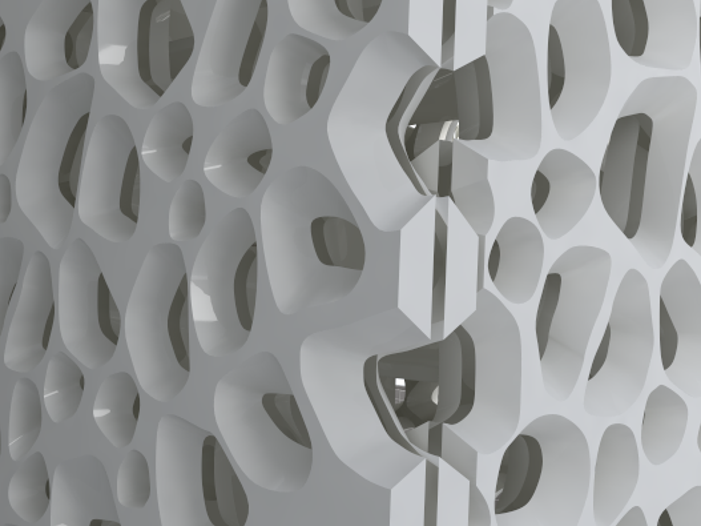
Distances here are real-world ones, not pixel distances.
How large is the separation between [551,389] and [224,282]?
1.35ft

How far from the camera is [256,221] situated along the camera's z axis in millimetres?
1346

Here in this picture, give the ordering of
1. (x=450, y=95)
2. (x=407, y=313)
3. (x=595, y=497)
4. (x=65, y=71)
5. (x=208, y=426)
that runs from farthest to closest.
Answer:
(x=450, y=95) → (x=65, y=71) → (x=595, y=497) → (x=208, y=426) → (x=407, y=313)

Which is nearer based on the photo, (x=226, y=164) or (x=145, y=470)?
(x=226, y=164)

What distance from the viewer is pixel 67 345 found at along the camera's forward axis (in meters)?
1.63

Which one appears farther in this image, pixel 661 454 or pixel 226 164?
pixel 661 454

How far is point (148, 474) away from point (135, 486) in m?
0.02

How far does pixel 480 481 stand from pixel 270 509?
23 cm

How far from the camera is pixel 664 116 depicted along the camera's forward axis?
1.58 m

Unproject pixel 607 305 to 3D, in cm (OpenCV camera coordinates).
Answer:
(30, 5, 143)

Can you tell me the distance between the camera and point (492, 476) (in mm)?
1283

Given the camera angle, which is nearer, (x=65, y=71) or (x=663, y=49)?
(x=663, y=49)

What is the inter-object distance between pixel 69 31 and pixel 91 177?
0.38m

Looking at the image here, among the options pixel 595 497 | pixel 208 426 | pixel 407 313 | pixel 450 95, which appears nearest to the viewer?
pixel 407 313

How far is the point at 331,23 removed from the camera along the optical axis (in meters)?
1.31

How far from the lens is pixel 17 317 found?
175 cm

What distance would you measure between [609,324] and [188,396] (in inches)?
21.3

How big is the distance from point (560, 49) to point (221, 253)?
1.65ft

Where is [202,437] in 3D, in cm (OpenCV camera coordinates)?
(-19, 22, 147)

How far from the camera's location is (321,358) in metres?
1.28

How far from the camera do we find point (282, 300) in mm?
1315

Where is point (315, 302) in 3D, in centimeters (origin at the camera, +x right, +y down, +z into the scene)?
(-4, 4, 127)

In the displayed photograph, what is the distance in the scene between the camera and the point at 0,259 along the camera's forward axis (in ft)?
5.96
